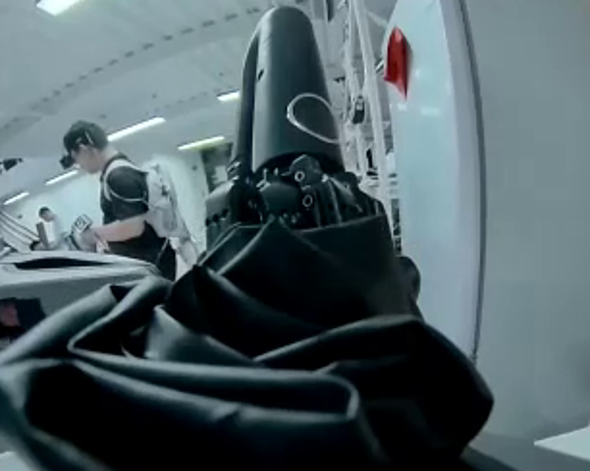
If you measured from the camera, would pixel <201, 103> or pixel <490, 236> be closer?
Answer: Pixel <490, 236>.
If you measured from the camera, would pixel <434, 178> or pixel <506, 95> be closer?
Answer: Pixel <506, 95>.
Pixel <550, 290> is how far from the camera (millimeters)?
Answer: 501 mm.
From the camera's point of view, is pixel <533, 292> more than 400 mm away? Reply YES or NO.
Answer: YES.
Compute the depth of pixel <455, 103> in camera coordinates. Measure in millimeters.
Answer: 454 mm.
